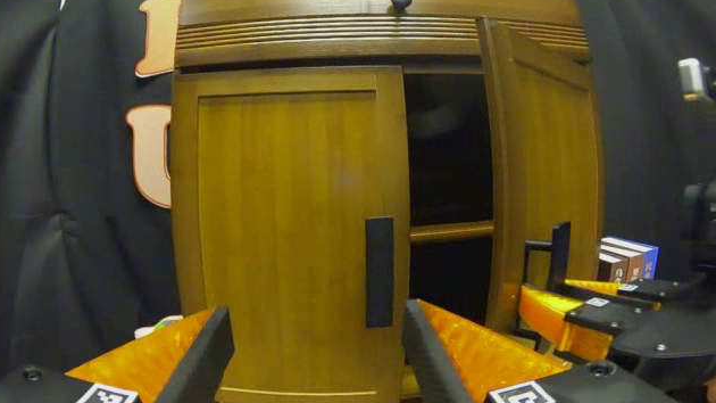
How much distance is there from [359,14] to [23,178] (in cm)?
94.8

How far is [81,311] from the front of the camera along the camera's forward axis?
0.806 metres

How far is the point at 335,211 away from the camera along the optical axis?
1.345 ft

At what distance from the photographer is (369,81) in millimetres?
395

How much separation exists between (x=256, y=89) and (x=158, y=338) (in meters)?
0.341

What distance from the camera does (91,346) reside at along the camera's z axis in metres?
0.815

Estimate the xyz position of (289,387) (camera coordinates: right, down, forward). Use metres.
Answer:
(-0.085, 0.303, 0.448)

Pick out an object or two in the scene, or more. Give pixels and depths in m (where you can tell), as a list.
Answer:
- cabinet [373, 26]: 0.383 m
- shelf [452, 229]

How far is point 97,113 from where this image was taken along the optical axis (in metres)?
0.840

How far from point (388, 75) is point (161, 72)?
0.747 m

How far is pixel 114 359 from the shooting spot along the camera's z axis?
91 millimetres

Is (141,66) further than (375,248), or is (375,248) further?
(141,66)

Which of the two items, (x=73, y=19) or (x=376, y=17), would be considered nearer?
(x=376, y=17)

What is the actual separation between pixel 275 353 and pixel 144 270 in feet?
2.478

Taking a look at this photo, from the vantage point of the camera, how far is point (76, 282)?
2.683ft

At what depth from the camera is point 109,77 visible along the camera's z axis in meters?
0.826

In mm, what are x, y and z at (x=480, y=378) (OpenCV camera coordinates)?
(39, 64, 98)

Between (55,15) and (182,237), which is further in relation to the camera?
(55,15)
